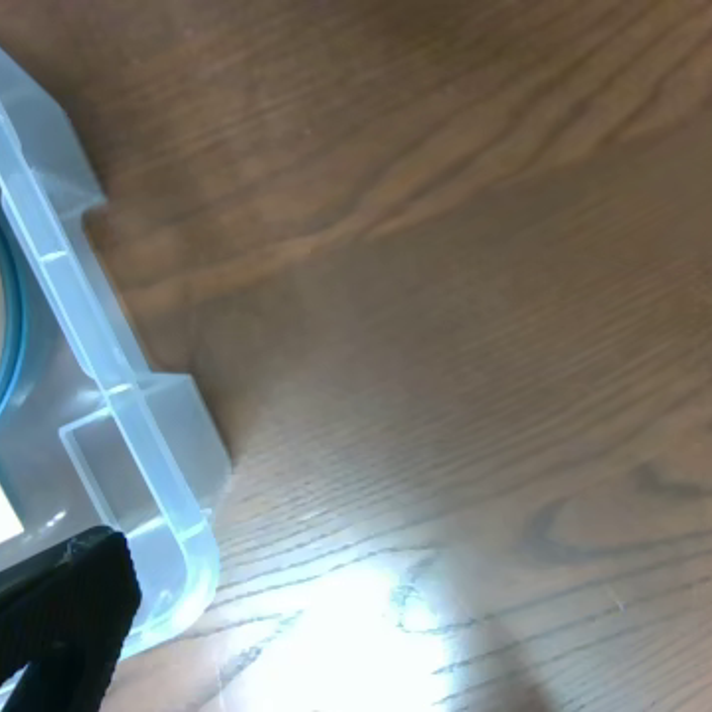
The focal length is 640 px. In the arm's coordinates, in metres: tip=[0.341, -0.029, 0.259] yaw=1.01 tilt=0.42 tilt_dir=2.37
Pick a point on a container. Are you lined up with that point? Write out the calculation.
Container: at (105, 453)
Spot straight below the gripper: (389, 409)
Error right in the picture ≈ -0.152 m
Error up in the picture ≈ -0.022 m
Picture right, in the arm's axes = (cos(yaw), sin(yaw)) = (cos(1.01), sin(1.01)) = (0.532, 0.847)
Picture up, in the arm's axes = (-sin(yaw), cos(yaw)) = (-0.847, 0.532)
Move = error right × picture right + error up × picture up = -0.152 × (0.532, 0.847) + (-0.022) × (-0.847, 0.532) = (-0.062, -0.140) m
New position = tip + move = (0.341, -0.029) + (-0.062, -0.140) = (0.279, -0.169) m
Length of the move = √((-0.062)² + (-0.140)²) = 0.153 m
Lined up (within 0.02 m)? 0.153 ≥ 0.02, so no
